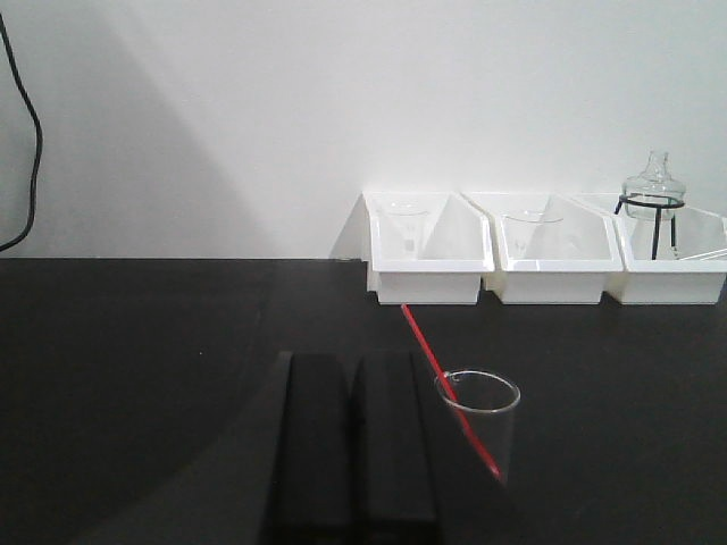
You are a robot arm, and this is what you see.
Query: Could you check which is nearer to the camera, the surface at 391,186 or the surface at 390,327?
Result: the surface at 390,327
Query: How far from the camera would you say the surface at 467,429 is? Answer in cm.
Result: around 36.2 centimetres
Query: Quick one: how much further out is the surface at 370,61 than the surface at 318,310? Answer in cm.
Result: around 13.7 centimetres
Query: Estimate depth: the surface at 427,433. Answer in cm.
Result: around 8.8 centimetres
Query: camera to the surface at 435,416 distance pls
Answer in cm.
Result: around 9.3 centimetres
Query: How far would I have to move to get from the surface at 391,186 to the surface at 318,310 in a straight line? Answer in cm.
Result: around 28.2 centimetres
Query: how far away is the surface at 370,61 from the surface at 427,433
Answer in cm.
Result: around 81.3 centimetres
